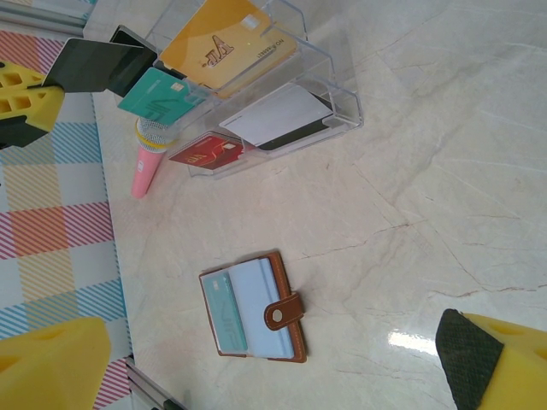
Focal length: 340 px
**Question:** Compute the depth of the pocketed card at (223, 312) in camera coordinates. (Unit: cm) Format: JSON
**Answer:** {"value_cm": 38.7}

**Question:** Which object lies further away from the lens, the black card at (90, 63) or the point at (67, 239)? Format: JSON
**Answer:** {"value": "point at (67, 239)"}

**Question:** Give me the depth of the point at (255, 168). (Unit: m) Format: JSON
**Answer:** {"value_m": 0.331}

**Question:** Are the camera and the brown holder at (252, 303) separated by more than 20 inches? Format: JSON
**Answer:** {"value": false}

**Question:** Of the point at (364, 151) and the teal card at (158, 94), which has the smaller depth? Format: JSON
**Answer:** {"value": "point at (364, 151)"}

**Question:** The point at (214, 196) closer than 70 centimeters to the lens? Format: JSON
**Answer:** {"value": true}

